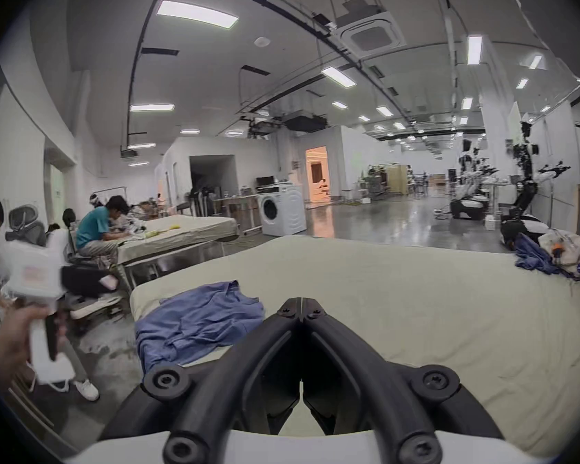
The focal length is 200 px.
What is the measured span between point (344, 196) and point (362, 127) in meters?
3.291

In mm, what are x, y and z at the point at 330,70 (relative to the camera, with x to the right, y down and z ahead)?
(856, -3620, 3323)

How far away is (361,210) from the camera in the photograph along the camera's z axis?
513.5cm

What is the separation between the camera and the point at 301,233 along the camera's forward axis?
3.415 metres

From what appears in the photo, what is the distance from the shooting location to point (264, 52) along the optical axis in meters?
4.225

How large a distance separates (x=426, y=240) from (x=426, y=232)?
0.445 m

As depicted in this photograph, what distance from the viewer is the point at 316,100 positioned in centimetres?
670.8

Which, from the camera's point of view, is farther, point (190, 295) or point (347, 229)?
point (347, 229)

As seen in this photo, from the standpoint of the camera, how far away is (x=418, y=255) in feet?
2.661

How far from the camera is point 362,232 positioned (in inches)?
125.85

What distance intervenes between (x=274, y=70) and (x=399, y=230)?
641.7 cm

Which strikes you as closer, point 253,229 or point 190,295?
point 190,295

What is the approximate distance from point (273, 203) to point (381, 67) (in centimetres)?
652.2

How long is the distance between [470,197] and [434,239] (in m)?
1.825

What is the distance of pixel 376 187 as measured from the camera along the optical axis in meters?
6.388

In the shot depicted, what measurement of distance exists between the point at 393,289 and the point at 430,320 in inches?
7.74

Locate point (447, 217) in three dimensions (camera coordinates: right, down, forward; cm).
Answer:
(327.7, -26.6, 321.1)

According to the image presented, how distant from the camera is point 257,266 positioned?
96.6cm

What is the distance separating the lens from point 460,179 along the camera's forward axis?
111.76 inches

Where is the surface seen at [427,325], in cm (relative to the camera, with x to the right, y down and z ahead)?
(35.2, 25.2, 38.9)

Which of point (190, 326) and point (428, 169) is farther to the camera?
point (428, 169)

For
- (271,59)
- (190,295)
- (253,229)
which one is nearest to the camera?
(190,295)

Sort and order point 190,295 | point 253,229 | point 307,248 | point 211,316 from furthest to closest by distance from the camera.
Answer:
point 253,229, point 307,248, point 190,295, point 211,316
